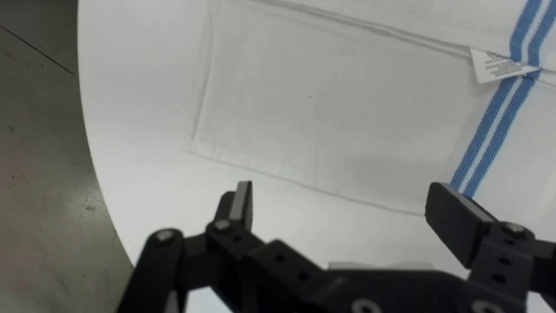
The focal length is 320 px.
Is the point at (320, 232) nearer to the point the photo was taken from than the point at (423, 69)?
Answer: no
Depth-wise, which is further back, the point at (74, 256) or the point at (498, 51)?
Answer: the point at (74, 256)
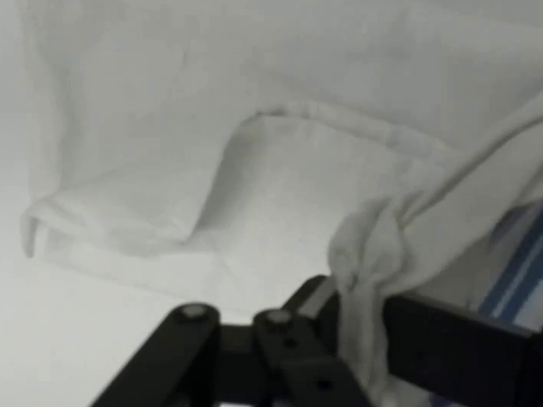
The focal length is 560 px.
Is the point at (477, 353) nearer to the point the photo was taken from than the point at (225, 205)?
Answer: yes
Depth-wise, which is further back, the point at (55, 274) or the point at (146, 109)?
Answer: the point at (55, 274)
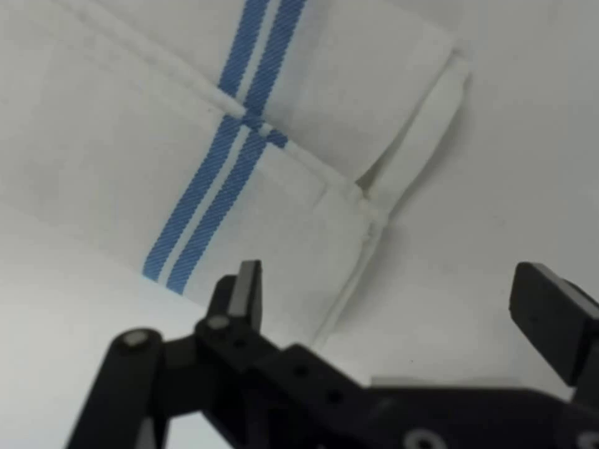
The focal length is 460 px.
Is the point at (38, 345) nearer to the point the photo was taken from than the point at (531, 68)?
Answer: no
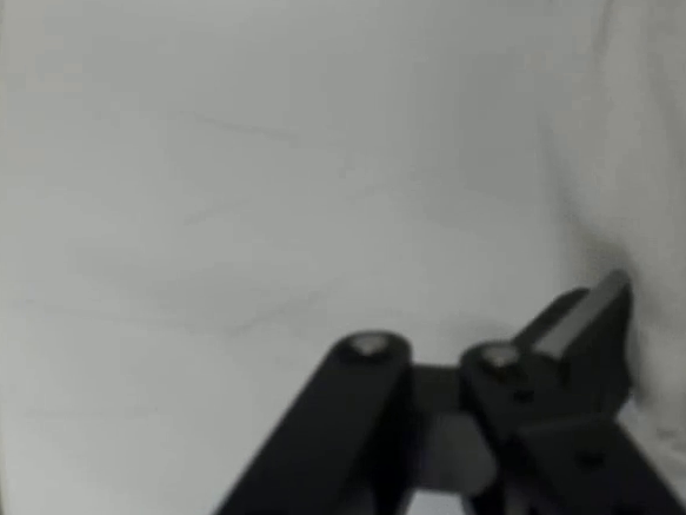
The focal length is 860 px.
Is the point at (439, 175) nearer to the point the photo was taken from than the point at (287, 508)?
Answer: no
